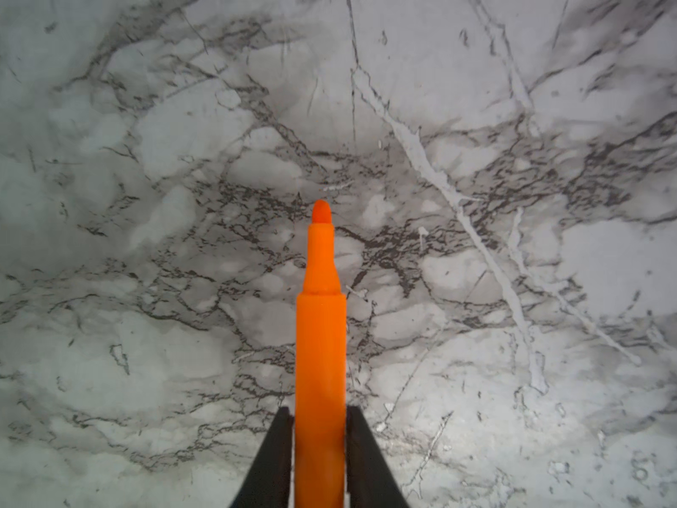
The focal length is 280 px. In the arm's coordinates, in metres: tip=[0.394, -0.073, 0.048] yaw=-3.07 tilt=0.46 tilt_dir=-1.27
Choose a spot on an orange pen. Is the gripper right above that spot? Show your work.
Orange pen: pixel (320, 300)
Going straight down, the gripper lands at: (315, 419)
Gap right in the picture: about 0.004 m
Gap up in the picture: about 0.039 m
Picture right, in the arm's axes = (cos(yaw), sin(yaw)) = (cos(-3.07), sin(-3.07)) = (-0.997, -0.072)
Picture up, in the arm's axes = (-sin(yaw), cos(yaw)) = (0.072, -0.997)
Move = gap right * picture right + gap up * picture up = 0.004 * (-0.997, -0.072) + 0.039 * (0.072, -0.997) = (-0.001, -0.039) m
Target = tip + move = (0.394, -0.073) + (-0.001, -0.039) = (0.393, -0.112) m
Length of the move = sqrt((-0.001)^2 + (-0.039)^2) = 0.039 m
Lined up (within 0.02 m)? 0.039 >= 0.02, so no
